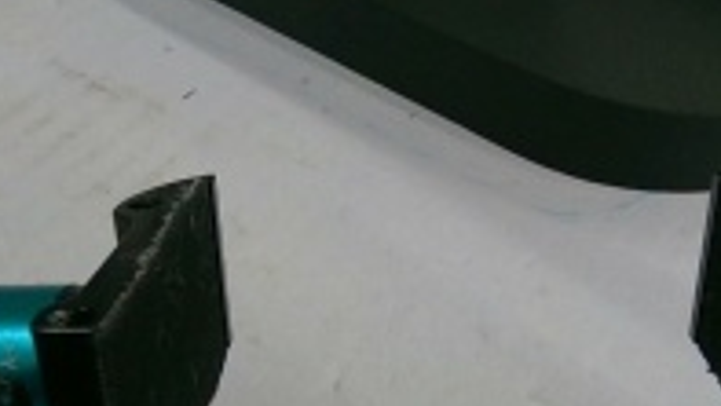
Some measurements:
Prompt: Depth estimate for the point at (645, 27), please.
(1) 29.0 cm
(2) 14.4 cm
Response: (1) 29.0 cm

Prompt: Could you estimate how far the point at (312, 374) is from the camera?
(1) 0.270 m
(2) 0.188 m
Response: (2) 0.188 m

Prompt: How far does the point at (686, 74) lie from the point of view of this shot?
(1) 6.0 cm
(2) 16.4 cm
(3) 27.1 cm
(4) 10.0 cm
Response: (3) 27.1 cm

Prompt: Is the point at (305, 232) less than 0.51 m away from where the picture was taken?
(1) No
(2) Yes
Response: (2) Yes

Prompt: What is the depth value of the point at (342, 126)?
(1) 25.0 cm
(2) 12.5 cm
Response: (1) 25.0 cm

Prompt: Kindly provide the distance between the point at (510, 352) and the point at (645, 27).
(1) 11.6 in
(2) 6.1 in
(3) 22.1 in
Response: (2) 6.1 in

